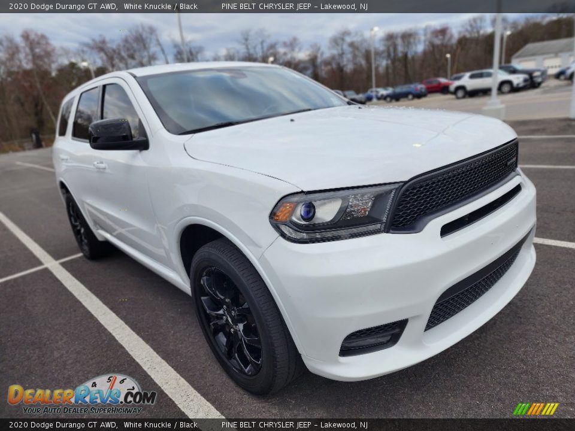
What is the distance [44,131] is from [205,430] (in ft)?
188

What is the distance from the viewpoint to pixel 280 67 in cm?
388

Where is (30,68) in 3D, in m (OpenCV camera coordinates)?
(-28.19, -16.12, 44.31)

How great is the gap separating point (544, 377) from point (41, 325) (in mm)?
3458

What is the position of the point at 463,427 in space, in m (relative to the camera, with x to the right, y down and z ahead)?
(0.80, 0.96, 1.83)

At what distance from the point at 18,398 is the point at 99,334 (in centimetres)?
66

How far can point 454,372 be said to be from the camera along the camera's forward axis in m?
2.17

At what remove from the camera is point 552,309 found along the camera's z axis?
8.53 feet

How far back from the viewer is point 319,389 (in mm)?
2176

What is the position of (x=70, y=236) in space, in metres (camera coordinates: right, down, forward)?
(-3.07, 0.30, 5.74)

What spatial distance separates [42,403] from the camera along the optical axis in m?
2.34

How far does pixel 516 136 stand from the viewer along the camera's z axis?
2.37 m

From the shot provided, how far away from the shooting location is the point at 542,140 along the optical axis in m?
8.40

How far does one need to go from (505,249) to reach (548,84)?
121ft

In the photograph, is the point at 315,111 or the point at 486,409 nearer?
the point at 486,409

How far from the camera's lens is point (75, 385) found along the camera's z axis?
2436 millimetres

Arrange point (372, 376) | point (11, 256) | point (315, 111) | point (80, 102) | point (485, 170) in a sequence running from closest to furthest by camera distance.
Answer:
point (372, 376)
point (485, 170)
point (315, 111)
point (80, 102)
point (11, 256)

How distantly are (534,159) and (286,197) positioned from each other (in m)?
6.69

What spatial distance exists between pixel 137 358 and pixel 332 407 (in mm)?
1338

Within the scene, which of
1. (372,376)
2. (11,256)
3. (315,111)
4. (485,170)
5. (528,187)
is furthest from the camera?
(11,256)

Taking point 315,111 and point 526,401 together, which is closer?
point 526,401

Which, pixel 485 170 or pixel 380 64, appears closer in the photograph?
pixel 485 170

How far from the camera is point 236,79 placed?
317 cm
